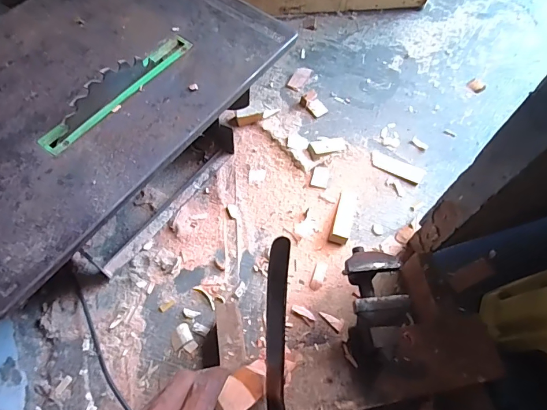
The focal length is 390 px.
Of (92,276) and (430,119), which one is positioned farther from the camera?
(430,119)

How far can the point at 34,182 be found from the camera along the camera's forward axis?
16.41 inches

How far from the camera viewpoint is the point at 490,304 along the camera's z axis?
0.59m

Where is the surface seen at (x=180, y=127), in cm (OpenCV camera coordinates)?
(-11.1, -9.2, 46.4)

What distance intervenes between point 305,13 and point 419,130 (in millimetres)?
387

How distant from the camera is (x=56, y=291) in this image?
0.61 meters

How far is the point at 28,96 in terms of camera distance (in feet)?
1.53

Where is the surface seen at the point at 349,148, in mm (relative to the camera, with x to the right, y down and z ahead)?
(143, -108, 742)

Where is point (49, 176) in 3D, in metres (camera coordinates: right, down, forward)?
(-0.244, -0.031, 0.423)

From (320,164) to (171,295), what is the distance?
1.138 ft

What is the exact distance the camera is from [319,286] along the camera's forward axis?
62.1 centimetres

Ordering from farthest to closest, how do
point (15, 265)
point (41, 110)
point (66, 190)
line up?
1. point (41, 110)
2. point (66, 190)
3. point (15, 265)

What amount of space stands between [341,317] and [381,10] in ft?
2.37

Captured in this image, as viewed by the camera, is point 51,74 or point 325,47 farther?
point 325,47

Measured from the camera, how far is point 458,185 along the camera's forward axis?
50.7 centimetres

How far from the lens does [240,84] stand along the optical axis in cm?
50.2

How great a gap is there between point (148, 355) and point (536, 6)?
113.4cm

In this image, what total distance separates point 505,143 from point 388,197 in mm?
287

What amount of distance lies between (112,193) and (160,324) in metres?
0.26

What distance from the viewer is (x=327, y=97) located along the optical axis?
794mm

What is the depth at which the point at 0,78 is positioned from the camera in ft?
1.56

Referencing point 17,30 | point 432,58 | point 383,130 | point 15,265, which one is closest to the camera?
point 15,265

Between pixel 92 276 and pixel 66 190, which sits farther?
pixel 92 276
